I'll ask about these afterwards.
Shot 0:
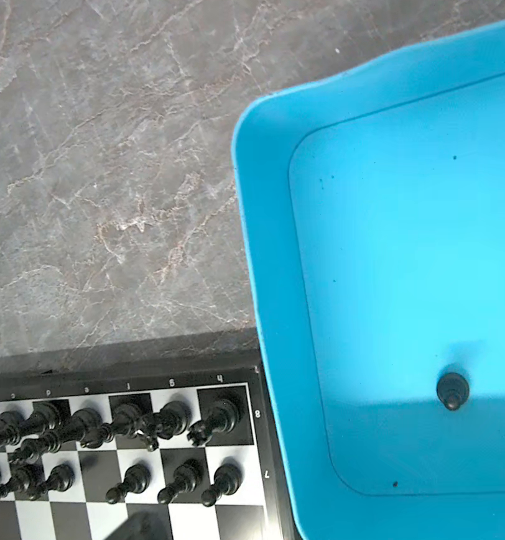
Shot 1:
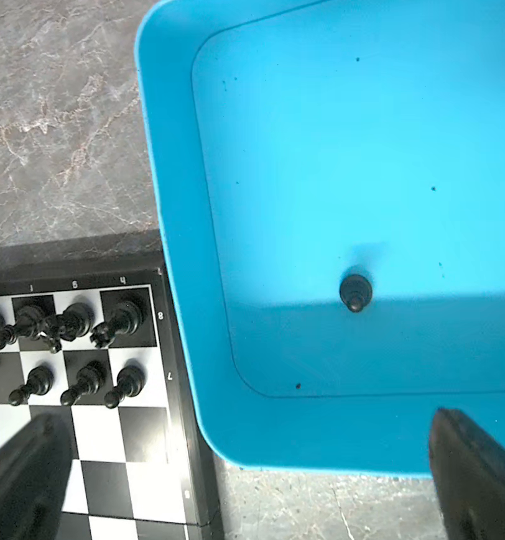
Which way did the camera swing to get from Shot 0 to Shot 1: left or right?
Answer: Right
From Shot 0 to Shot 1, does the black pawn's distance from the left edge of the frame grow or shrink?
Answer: Shrink
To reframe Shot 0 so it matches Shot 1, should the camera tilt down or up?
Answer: Down
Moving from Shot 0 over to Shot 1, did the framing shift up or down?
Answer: Down
